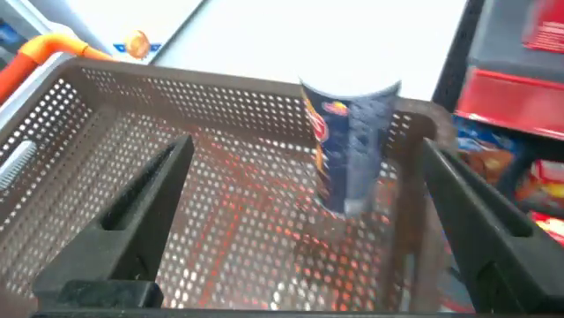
Looking through the camera, the point at (x=91, y=213) is about 411 mm away.
Looking through the camera, the point at (x=316, y=206) is about 363 mm away.
Looking through the camera, the point at (x=130, y=170) is about 433 mm away.
Looking through the camera, the point at (x=528, y=38) is about 239 mm away.
Looking through the camera, the point at (x=195, y=129) is about 446 mm away.
Looking through the camera, the point at (x=539, y=130) is about 236 mm away.
Straight-line distance, the point at (x=91, y=213) to the point at (x=528, y=38): 541 mm.
